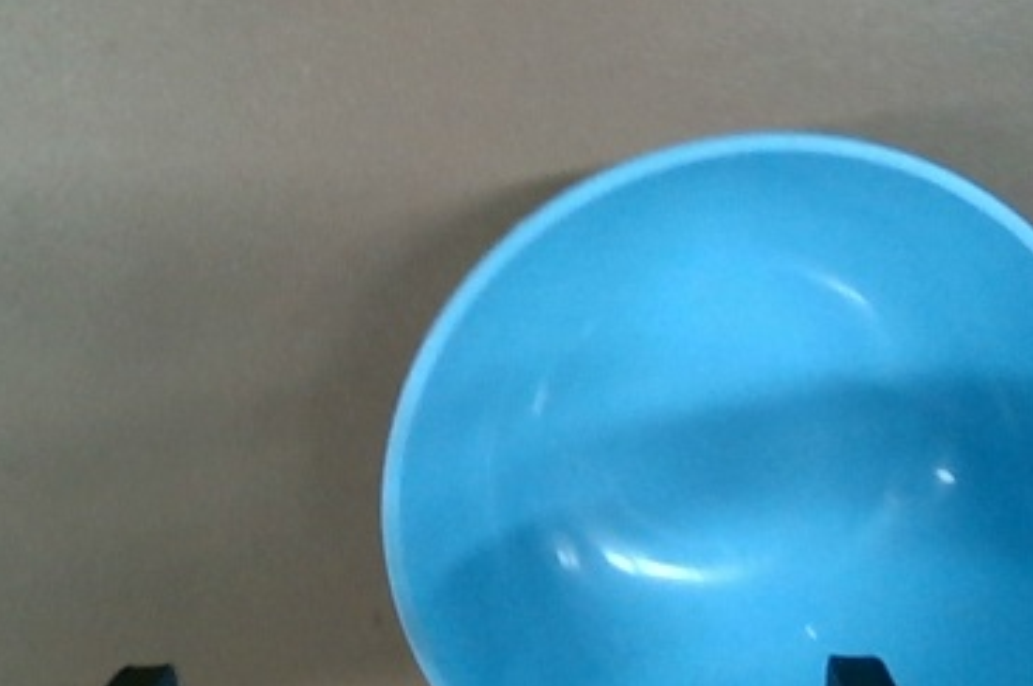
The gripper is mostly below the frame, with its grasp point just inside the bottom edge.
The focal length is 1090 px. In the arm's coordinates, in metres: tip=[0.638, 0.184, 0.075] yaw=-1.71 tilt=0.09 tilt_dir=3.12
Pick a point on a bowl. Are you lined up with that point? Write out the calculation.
Bowl: at (764, 484)
Where the gripper would land: (522, 534)
Gap right in the picture ≈ 0.051 m
Gap up in the picture ≈ 0.003 m
Picture right, in the arm's axes = (cos(yaw), sin(yaw)) = (cos(-1.71), sin(-1.71)) = (-0.139, -0.990)
Picture up, in the arm's axes = (-sin(yaw), cos(yaw)) = (0.990, -0.139)
Move = gap right × picture right + gap up × picture up = 0.051 × (-0.139, -0.990) + 0.003 × (0.990, -0.139) = (-0.004, -0.051) m
Target = tip + move = (0.638, 0.184) + (-0.004, -0.051) = (0.634, 0.133) m
Distance to move = √((-0.004)² + (-0.051)²) = 0.051 m
Lined up (within 0.02 m)? 0.051 ≥ 0.02, so no
